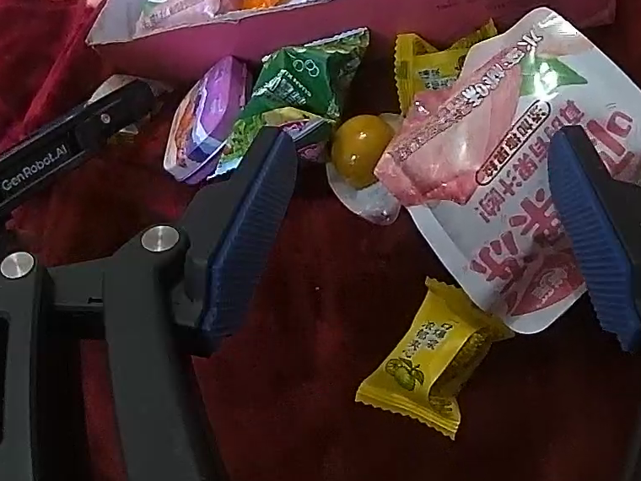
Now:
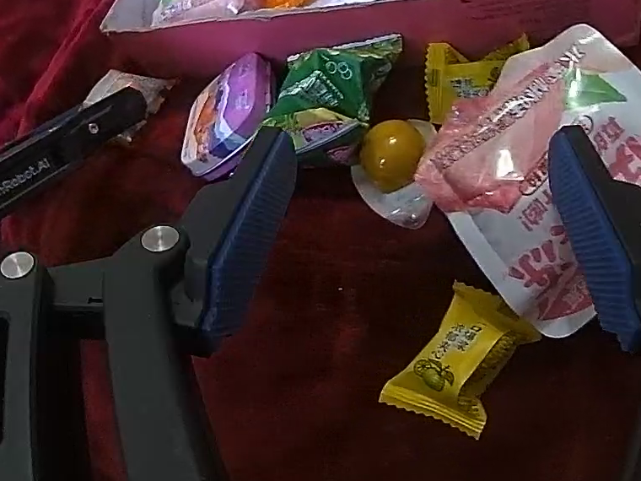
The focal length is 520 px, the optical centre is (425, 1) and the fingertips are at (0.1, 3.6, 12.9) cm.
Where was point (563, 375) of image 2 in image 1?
[544, 374]
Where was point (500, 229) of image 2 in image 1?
[459, 221]
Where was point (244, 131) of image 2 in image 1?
[219, 134]
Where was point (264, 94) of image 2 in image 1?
[238, 97]
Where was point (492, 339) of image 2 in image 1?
[463, 336]
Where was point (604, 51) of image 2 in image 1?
[562, 33]
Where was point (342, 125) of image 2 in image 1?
[308, 123]
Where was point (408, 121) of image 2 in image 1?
[380, 116]
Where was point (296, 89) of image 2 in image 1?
[263, 89]
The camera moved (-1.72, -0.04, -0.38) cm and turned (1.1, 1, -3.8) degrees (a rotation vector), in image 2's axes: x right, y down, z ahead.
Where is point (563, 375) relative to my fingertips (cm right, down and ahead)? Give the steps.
Match in image 1: (544, 374)
Lens distortion: too large to triangulate
Depth ≈ 11.6 cm
Right of the camera ≈ 4.0 cm
Down from the camera ≈ 10.7 cm
Offset = (right, down, depth) - fingertips = (4.0, 10.7, 11.6) - (0.1, 3.6, 12.9) = (3.9, 7.1, -1.3) cm
Is that point where the fingertips would close? no
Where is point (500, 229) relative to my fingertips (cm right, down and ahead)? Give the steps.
Match in image 1: (459, 221)
Lens distortion: too large to triangulate
Depth ≈ 12.6 cm
Right of the camera ≈ 2.0 cm
Down from the camera ≈ 6.0 cm
Offset = (right, down, depth) - fingertips = (2.0, 6.0, 12.6) - (0.1, 3.6, 12.9) = (1.9, 2.4, -0.3) cm
Is that point where the fingertips would close? no
